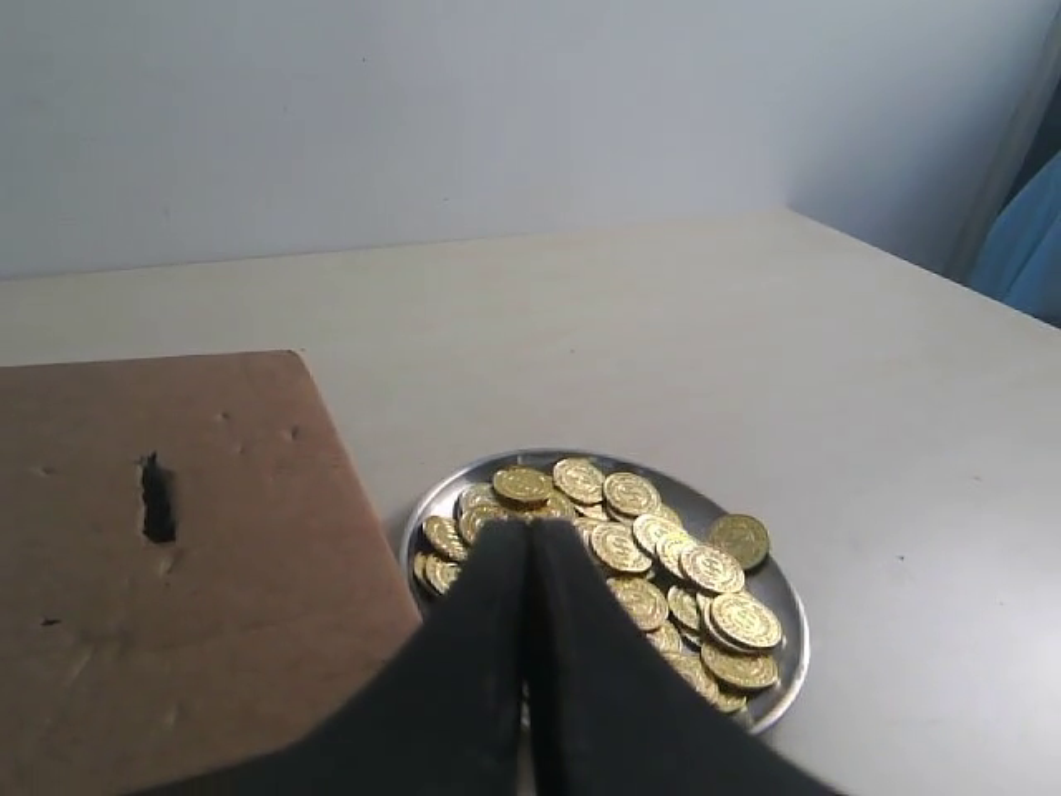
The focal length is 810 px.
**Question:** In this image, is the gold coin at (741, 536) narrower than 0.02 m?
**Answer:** Nope.

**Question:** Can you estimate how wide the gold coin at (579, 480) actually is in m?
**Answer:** 0.031

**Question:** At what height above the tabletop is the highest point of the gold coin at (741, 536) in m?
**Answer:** 0.019

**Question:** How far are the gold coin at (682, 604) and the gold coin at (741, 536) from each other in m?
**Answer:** 0.063

